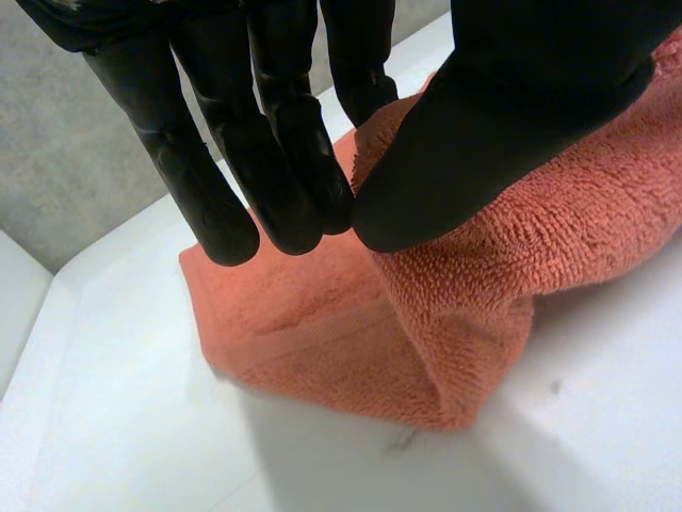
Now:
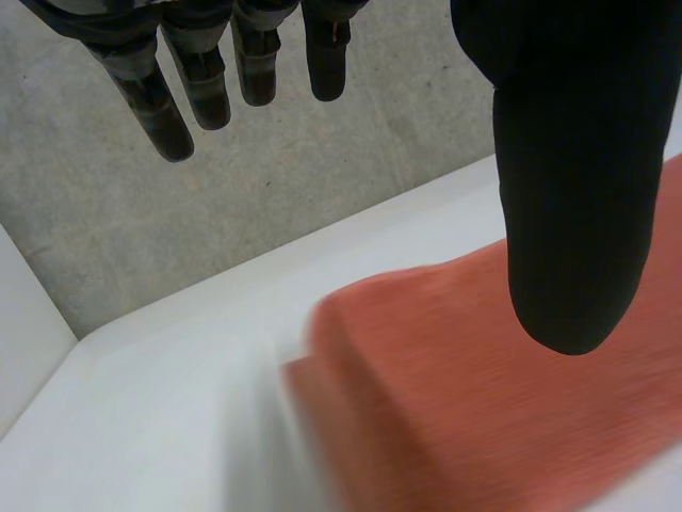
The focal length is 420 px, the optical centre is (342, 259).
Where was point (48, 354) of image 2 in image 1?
[28, 291]
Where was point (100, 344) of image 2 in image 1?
[80, 271]
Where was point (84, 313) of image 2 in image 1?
[51, 246]
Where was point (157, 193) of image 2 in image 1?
[95, 102]
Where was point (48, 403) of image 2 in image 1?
[48, 332]
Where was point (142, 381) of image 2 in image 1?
[142, 289]
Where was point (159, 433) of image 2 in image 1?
[181, 324]
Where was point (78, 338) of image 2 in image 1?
[53, 273]
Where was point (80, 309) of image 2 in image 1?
[45, 244]
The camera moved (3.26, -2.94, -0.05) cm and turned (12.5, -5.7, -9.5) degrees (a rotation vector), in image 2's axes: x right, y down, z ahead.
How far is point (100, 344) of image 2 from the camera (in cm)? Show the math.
Match in image 1: (80, 271)
Lens distortion: small
With the camera's turn undone = (80, 271) rotated by (-12.5, 5.7, 9.5) degrees = (125, 322)
Disparity in x = 125 - 100 = 25 px
Pixels from centre = 125 - 342 = -217 px
Depth = (focal length * move right - pixels from centre * move ahead) / disparity = (420 * 3.26 - (-217) * (-0.05)) / 25 = (1369.2 - 10.85) / 25 = 1358.35 / 25 = 54.3 cm
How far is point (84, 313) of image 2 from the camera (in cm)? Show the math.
Match in image 1: (51, 246)
Lens distortion: small
With the camera's turn undone = (51, 246) rotated by (-12.5, 5.7, 9.5) degrees = (106, 294)
Disparity in x = 106 - 84 = 22 px
Pixels from centre = 106 - 342 = -236 px
Depth = (focal length * move right - pixels from centre * move ahead) / disparity = (420 * 3.26 - (-236) * (-0.05)) / 22 = (1369.2 - 11.8) / 22 = 1357.4 / 22 = 61.7 cm
